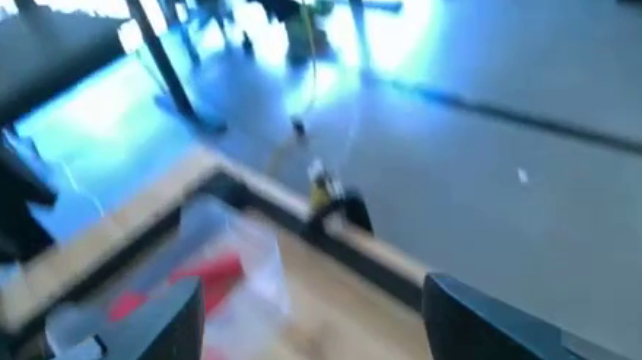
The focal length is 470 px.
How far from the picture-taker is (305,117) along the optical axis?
7.817ft

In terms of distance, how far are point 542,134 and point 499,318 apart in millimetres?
1981

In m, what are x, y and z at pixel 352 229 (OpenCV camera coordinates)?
(0.032, 0.053, 0.503)

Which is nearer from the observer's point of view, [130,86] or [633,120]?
[633,120]

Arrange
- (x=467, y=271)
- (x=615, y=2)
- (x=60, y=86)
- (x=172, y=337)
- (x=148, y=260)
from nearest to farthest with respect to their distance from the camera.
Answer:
(x=172, y=337)
(x=148, y=260)
(x=60, y=86)
(x=467, y=271)
(x=615, y=2)

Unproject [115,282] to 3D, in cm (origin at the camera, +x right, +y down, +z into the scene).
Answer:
(-24.1, 11.9, 52.7)

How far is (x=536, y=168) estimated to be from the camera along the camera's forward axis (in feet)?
5.778

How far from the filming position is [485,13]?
2740 millimetres

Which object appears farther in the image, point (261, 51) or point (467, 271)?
point (261, 51)

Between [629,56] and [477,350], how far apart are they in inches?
96.60

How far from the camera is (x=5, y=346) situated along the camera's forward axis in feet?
1.513

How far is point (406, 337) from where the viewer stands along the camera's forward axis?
1.329ft

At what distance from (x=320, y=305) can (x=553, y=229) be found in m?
1.309

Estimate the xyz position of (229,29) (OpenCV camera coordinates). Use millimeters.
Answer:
(-619, -1005, 3200)

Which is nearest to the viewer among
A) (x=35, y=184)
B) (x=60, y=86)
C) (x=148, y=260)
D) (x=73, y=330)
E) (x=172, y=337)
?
(x=172, y=337)

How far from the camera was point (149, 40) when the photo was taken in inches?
92.00

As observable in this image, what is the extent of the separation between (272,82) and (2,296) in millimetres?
2314

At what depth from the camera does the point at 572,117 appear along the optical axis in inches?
75.84

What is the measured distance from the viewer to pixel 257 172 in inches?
83.79

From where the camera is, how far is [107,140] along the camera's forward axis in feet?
8.520

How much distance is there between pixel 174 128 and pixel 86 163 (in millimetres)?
512

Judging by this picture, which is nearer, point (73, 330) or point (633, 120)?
point (73, 330)

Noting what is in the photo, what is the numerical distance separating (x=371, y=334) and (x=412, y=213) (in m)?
1.347
